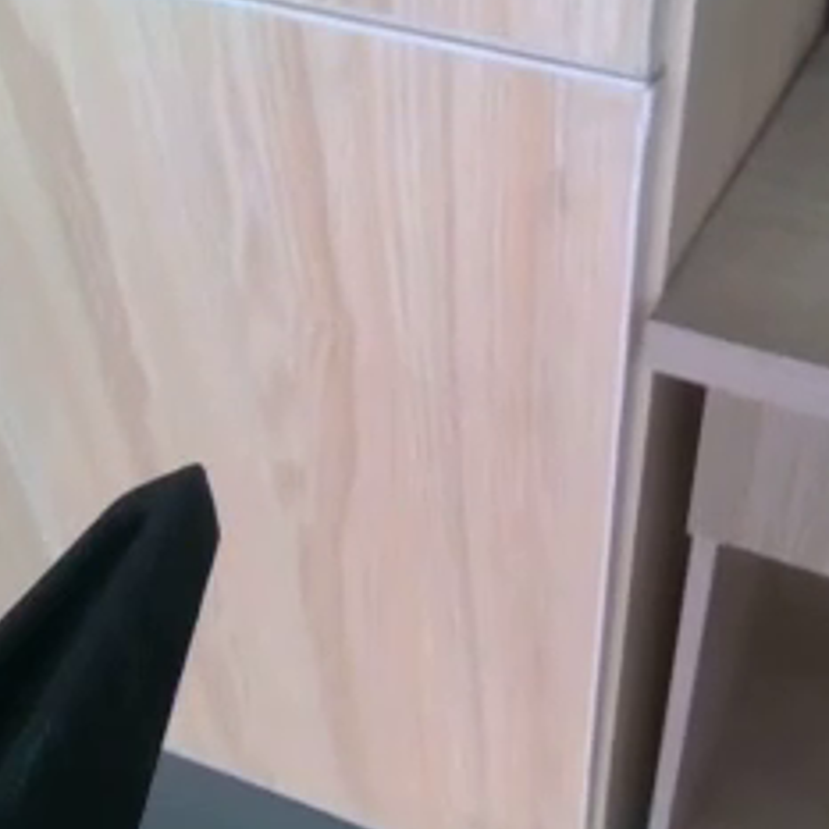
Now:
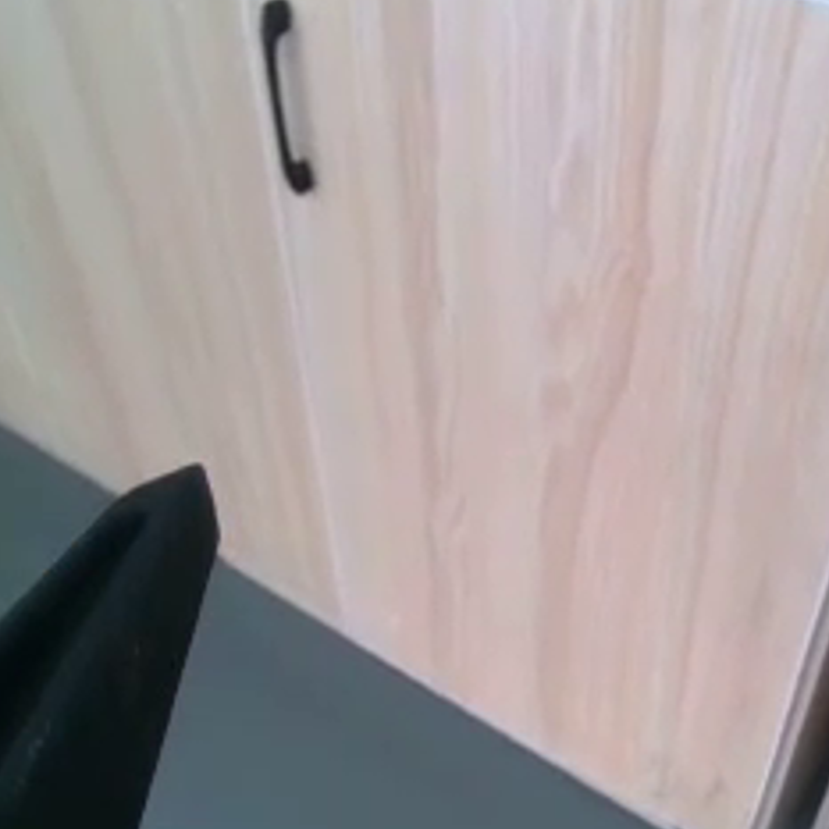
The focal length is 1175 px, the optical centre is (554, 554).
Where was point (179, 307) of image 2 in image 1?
out of view
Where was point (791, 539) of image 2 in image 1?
[556, 595]
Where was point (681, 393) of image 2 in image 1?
[414, 462]
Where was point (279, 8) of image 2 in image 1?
out of view
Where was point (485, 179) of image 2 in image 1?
[164, 263]
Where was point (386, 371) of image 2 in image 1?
[109, 469]
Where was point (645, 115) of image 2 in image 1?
[313, 184]
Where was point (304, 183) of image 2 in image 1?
out of view
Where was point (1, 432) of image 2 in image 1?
out of view
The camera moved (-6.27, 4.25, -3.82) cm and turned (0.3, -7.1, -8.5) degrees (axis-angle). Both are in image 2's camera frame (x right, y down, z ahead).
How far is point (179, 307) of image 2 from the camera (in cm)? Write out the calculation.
Same point in image 1: out of view, so can't triangulate
Estimated depth ≈ 91.6 cm
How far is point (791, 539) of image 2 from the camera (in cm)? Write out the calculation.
Same point in image 1: (556, 595)
Lens distortion: small
Corrected for the turn = (556, 595) rotated by (-0.3, 7.1, 8.5) degrees = (695, 612)
Disparity in x = 695 - 791 = -96 px
Pixels from centre = 695 - 554 = 141 px
Depth = (focal length × move right - pixels from centre × move ahead) / disparity = (1175 × (-6.27) - 141 × (-3.82)) / (-96) = (-7367.25 - (-538.62)) / (-96) = -6828.63 / (-96) = 71.1 cm
